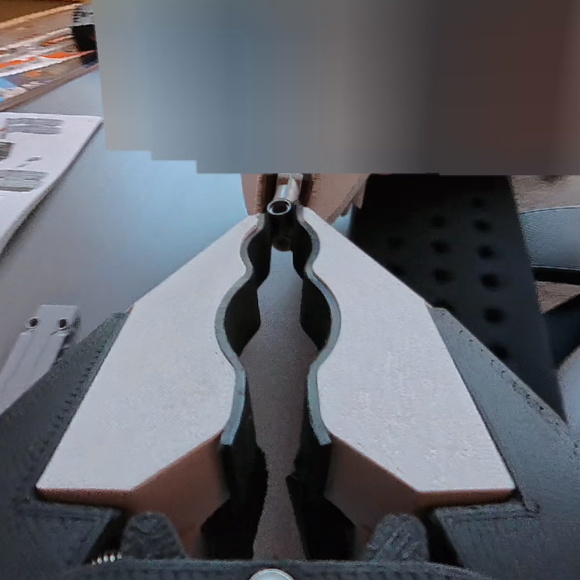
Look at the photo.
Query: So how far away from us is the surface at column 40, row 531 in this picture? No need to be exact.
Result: 0.06 m.
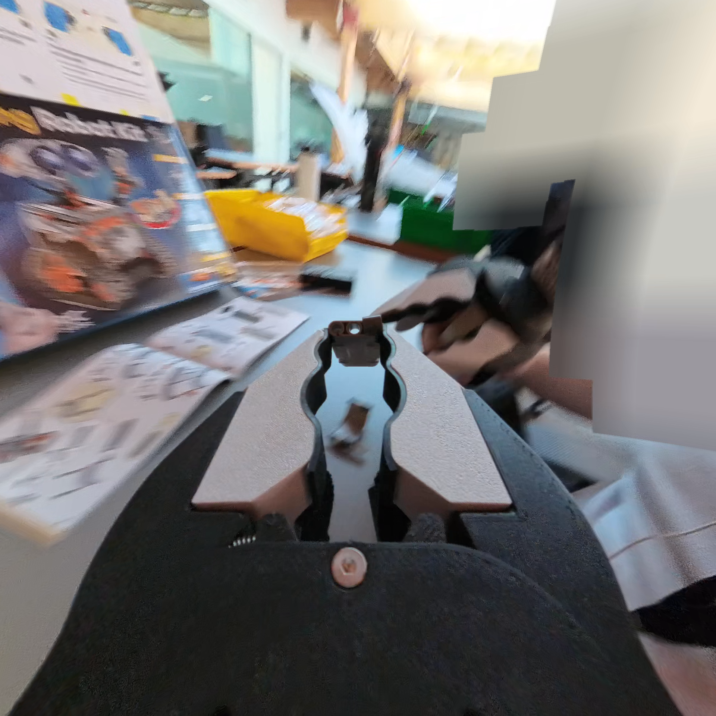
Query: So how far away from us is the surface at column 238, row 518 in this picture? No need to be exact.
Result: 0.06 m.
